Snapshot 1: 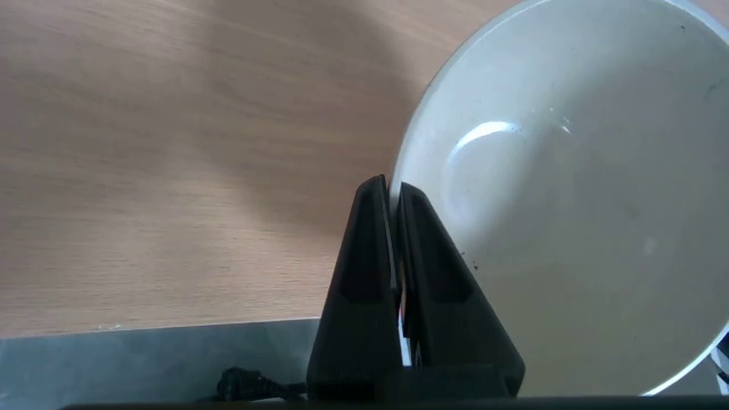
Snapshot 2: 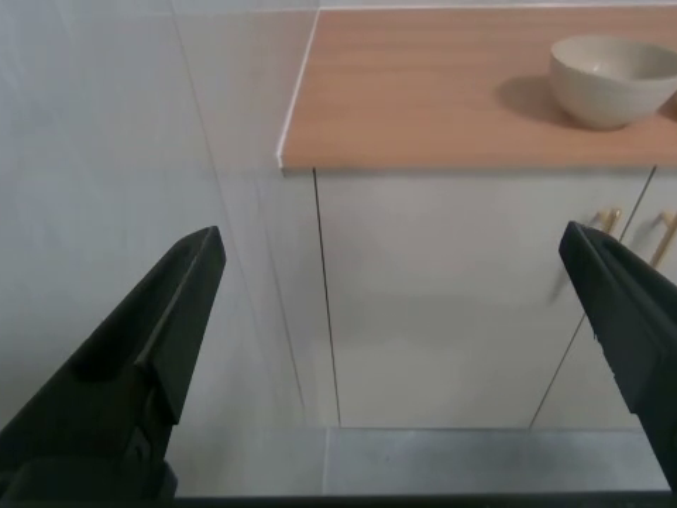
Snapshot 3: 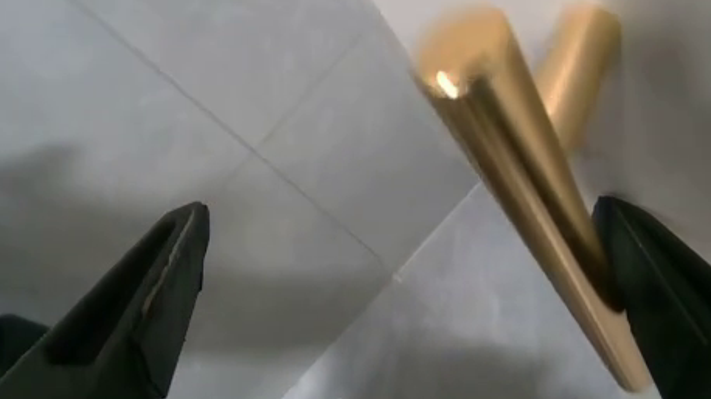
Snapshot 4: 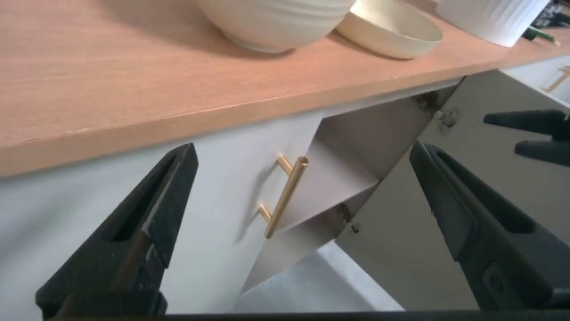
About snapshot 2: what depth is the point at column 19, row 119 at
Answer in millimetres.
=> 144
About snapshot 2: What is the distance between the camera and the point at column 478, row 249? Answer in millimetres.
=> 583
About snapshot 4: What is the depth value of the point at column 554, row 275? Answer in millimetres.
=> 65
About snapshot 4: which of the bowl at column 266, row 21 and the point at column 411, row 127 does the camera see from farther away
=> point at column 411, row 127
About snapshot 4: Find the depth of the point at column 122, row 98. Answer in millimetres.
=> 134
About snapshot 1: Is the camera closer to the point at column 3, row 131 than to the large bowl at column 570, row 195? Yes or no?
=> Yes
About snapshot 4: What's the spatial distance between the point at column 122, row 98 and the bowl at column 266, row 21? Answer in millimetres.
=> 85
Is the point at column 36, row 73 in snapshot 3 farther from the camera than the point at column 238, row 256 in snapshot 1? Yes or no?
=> Yes
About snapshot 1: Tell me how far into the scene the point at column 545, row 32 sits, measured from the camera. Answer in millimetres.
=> 120
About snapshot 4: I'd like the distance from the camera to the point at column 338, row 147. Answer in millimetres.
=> 774
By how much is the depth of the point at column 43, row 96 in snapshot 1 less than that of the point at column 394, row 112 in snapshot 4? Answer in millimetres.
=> 518
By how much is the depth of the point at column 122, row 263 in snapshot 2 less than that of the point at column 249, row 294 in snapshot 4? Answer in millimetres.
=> 627
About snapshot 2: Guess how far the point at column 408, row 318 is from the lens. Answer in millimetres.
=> 690
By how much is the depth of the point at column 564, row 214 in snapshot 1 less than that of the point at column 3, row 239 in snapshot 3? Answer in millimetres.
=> 408
